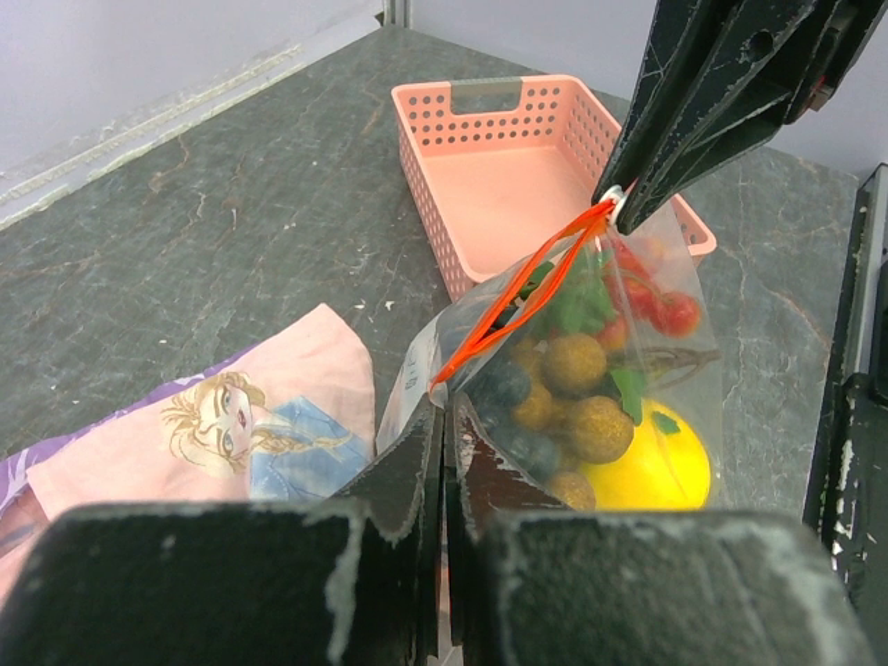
The z-distance from the camera to the food at (600,426) is 0.21 metres.
The basket sits 0.62 metres from the camera.
The width of the food at (600,426) is 0.03 metres.
